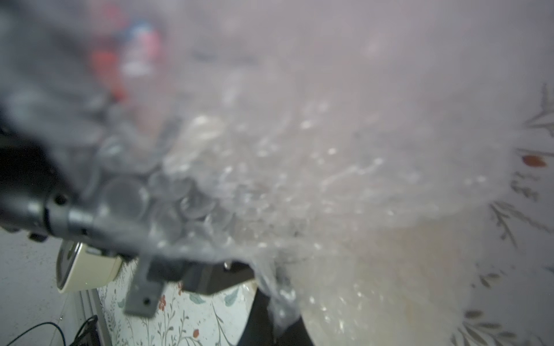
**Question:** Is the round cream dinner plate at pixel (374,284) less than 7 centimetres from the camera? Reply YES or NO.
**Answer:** NO

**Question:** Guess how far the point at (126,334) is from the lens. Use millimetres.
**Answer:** roughly 305 millimetres

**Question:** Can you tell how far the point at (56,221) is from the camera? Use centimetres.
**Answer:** roughly 9 centimetres

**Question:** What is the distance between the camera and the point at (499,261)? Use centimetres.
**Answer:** roughly 10 centimetres

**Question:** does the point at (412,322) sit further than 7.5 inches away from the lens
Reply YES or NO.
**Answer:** NO

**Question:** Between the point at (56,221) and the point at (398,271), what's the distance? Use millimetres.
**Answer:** roughly 193 millimetres

